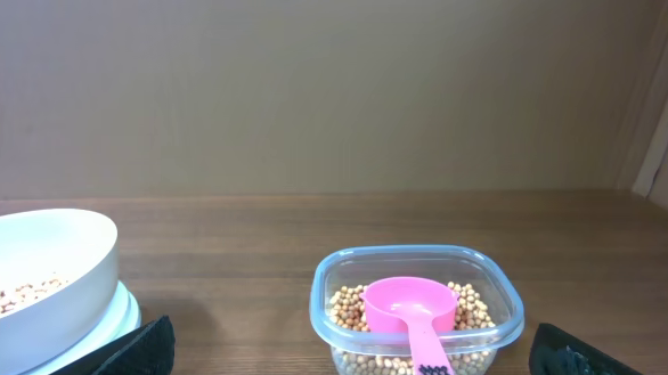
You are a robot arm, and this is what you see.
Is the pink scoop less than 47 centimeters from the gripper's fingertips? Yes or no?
yes

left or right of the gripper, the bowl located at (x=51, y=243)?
left

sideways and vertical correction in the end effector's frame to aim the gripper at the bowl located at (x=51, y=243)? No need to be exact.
29 centimeters left / 11 centimeters down

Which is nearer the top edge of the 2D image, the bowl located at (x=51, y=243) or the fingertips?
the bowl located at (x=51, y=243)

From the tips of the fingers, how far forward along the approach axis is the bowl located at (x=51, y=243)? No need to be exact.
22 centimeters

